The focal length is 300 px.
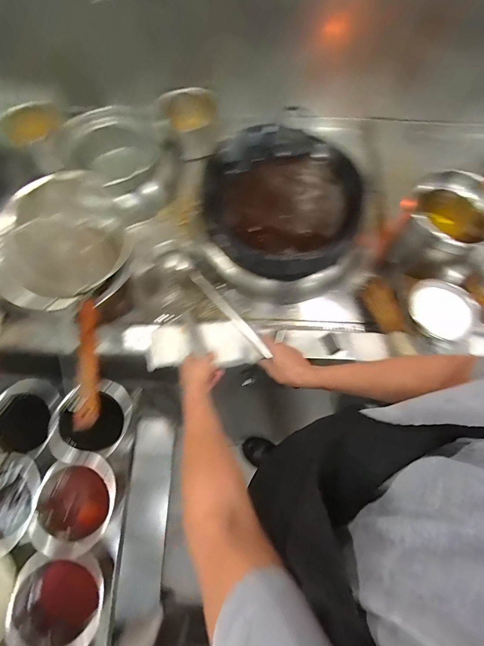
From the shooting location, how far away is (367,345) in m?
0.791

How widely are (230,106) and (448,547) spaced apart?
5.337ft

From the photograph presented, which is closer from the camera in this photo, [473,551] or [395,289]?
[473,551]

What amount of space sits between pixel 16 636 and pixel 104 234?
0.816m

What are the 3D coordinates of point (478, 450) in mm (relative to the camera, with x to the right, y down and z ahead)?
(173, 93, 220)

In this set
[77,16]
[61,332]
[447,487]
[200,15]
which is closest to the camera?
[447,487]

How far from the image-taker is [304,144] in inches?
33.81

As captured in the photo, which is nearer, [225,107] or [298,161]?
[298,161]

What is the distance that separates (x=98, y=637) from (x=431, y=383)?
2.630 ft

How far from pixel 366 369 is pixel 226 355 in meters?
0.376

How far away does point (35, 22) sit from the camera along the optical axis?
4.744ft

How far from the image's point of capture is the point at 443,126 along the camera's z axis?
109.7 centimetres

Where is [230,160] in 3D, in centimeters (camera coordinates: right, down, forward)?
(-3.1, -43.6, 80.9)

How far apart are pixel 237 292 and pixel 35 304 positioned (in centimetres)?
51.3

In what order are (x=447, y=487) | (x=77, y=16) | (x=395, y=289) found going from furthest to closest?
(x=77, y=16) → (x=395, y=289) → (x=447, y=487)

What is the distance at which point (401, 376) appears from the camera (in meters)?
0.501

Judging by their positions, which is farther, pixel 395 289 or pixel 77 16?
pixel 77 16

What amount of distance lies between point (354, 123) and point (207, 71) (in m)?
0.634

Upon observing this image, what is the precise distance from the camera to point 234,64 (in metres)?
1.100

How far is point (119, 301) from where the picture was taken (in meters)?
0.808

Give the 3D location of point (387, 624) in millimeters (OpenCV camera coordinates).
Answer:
(78, 162, 162)

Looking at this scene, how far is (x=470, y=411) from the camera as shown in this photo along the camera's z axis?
0.856 ft

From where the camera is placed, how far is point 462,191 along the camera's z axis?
777 mm
